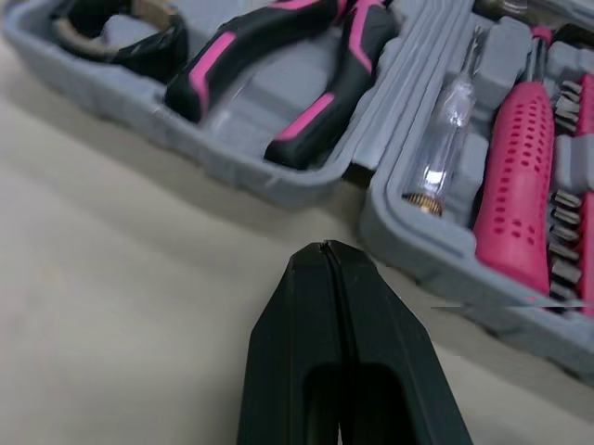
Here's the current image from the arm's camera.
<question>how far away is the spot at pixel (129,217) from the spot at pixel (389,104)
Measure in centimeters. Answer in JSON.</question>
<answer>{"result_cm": 8.9}</answer>
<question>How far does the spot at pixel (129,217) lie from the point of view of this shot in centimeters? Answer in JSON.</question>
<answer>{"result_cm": 10.2}</answer>
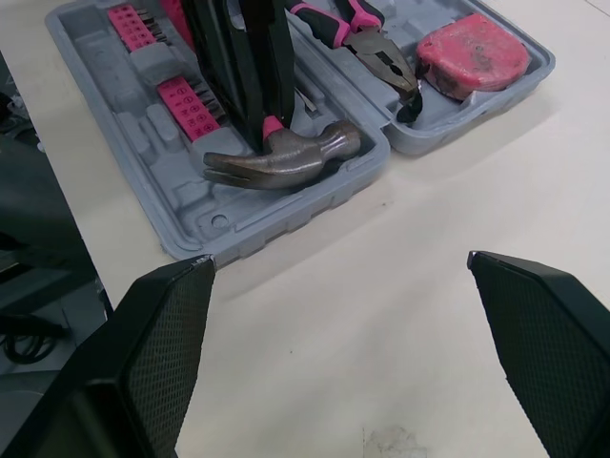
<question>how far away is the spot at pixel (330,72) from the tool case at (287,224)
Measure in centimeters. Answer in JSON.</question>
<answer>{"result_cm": 10.0}</answer>
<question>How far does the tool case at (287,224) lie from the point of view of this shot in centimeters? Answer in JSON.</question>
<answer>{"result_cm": 17.7}</answer>
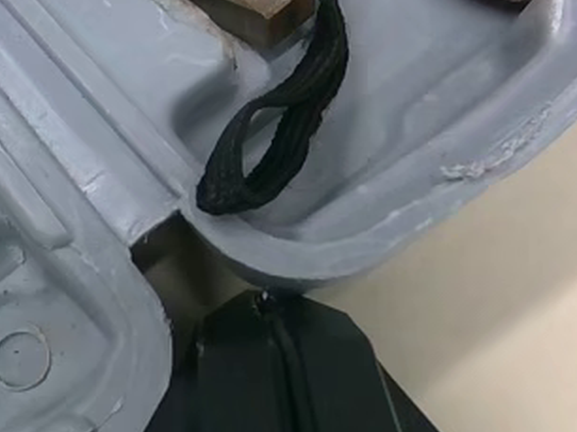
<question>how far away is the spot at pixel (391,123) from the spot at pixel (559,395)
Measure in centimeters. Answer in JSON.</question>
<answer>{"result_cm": 4.2}</answer>
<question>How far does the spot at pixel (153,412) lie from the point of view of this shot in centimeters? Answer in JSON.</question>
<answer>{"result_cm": 7.7}</answer>
